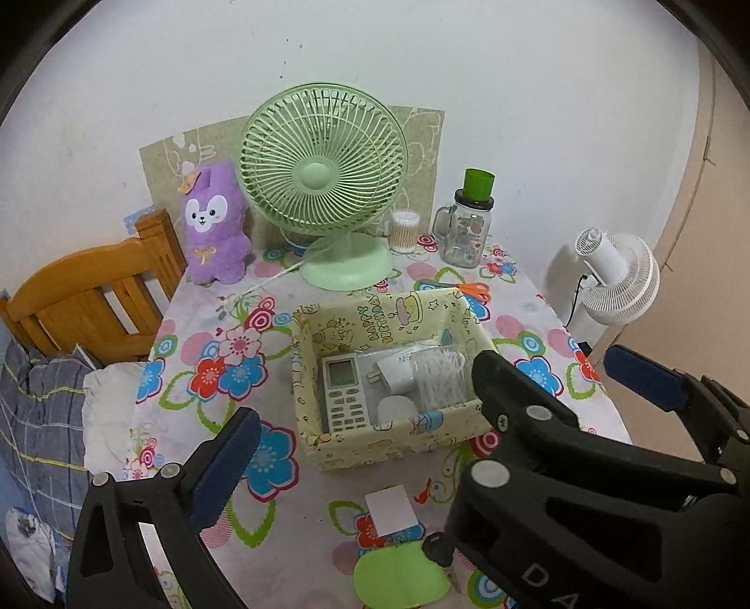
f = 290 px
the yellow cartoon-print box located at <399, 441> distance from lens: 22.9 cm
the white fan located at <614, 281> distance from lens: 58.3 cm
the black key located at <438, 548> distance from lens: 21.1 cm
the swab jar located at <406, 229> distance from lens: 52.6 cm
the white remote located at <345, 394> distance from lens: 31.4 cm
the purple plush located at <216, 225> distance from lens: 41.7 cm
